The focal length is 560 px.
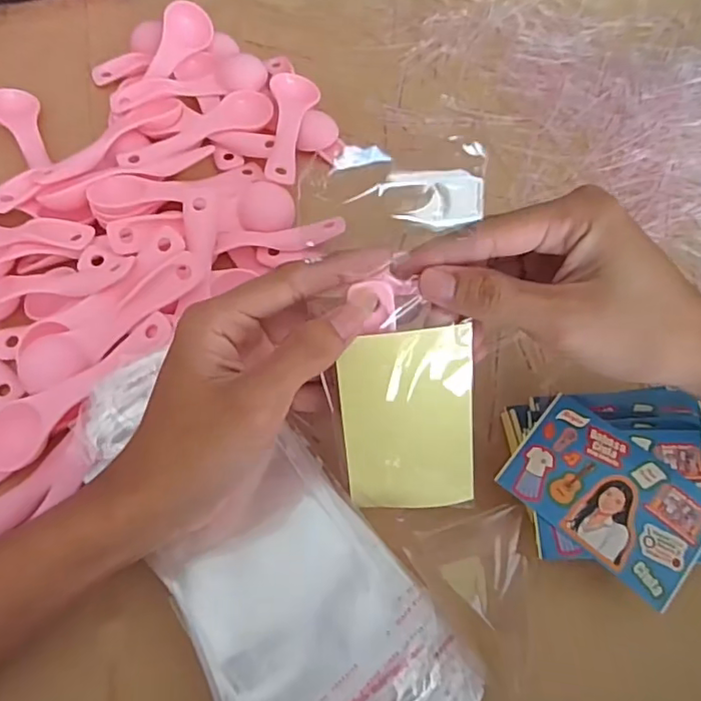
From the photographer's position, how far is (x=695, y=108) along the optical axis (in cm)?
39.4

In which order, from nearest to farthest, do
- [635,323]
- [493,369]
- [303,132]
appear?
1. [635,323]
2. [493,369]
3. [303,132]

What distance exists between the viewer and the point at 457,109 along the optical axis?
0.412m

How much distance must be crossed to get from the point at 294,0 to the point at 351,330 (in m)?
0.388

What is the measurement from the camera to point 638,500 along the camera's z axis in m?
0.269

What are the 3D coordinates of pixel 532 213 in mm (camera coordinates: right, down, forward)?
(74, -55, 227)

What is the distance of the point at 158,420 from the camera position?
0.723ft

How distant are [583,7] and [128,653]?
22.77 inches

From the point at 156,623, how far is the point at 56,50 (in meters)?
0.437

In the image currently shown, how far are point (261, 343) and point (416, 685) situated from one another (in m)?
0.152

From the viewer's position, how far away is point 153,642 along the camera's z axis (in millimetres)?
266

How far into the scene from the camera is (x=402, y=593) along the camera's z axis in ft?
0.806

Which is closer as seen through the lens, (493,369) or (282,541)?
(282,541)

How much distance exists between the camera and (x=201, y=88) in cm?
40.7

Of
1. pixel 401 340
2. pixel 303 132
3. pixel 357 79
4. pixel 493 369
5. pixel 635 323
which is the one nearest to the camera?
pixel 635 323

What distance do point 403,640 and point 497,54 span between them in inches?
16.70

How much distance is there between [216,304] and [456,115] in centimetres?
27.2

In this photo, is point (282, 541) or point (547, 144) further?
point (547, 144)

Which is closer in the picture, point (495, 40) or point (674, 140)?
point (674, 140)

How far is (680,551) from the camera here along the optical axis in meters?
0.263

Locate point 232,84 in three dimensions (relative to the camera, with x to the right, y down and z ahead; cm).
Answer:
(-8.4, -19.1, 39.8)

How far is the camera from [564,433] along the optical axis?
0.930ft

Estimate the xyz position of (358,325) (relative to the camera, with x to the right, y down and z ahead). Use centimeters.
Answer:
(0.3, -1.0, 23.4)
